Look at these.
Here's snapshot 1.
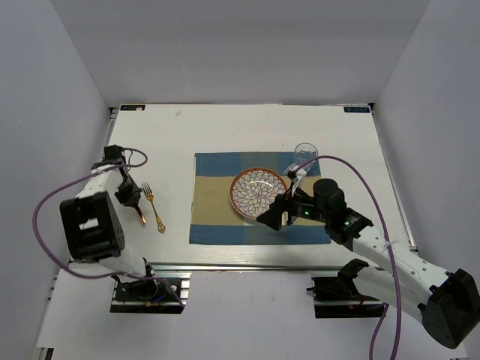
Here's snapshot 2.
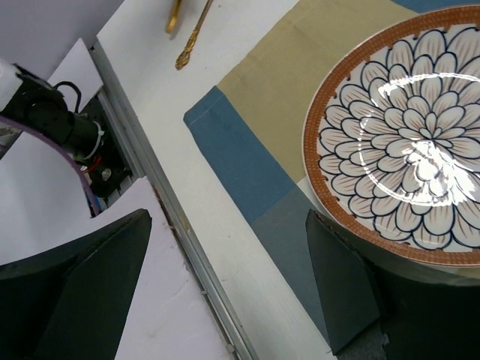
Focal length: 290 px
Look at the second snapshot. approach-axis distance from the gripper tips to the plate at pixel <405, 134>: 113 millimeters
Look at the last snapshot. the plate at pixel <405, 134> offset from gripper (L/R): right by 149 millimeters
